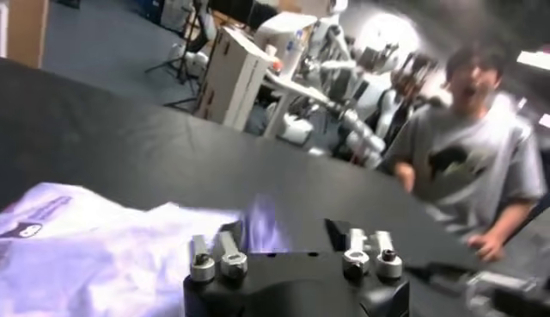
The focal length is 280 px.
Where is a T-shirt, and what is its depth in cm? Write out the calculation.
Position in the image: (473, 157)
Opposite edges: (424, 108), (508, 200)
Span in pixels = √((508 − 424)² + (200 − 108)²) = 125 px
Physical span ≈ 48.7 cm
Depth = focal length × physical span ÷ span in pixels = 280 × 48.7 ÷ 125 = 109.1 cm
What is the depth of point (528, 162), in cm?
104.2
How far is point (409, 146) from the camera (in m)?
1.26
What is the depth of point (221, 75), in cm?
155.9
